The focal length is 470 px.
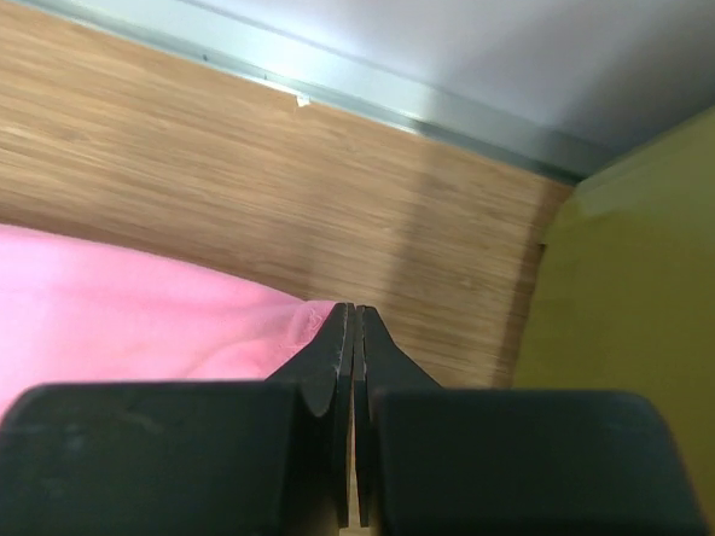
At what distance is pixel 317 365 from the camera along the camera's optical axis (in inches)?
3.76

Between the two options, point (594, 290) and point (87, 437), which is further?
point (594, 290)

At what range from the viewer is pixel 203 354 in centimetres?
19.5

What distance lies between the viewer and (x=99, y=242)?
208mm

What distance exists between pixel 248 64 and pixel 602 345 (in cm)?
20.7

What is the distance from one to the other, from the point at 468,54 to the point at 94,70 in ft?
0.575

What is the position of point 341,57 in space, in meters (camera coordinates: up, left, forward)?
(0.113, 0.009, 0.250)

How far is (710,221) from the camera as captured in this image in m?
0.127

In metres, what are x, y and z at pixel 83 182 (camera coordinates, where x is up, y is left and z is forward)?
(0.038, 0.122, 0.210)

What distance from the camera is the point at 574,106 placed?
250 millimetres

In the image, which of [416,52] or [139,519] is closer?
[139,519]

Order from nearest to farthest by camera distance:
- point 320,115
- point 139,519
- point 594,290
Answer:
1. point 139,519
2. point 594,290
3. point 320,115

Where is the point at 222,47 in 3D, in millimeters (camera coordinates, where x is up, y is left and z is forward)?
(111, 68, 236)

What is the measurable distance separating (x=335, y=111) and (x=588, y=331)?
0.153 metres

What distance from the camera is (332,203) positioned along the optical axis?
0.757ft

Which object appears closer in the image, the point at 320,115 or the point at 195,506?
the point at 195,506

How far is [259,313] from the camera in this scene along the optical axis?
0.198 m

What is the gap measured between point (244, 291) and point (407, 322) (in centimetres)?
8.1

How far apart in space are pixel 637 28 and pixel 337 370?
18.7 centimetres

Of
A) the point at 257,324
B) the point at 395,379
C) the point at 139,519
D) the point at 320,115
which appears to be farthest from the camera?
the point at 320,115

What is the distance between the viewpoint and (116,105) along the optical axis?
21.5 centimetres

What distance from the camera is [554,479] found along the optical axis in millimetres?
31

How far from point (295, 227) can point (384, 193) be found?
0.048m
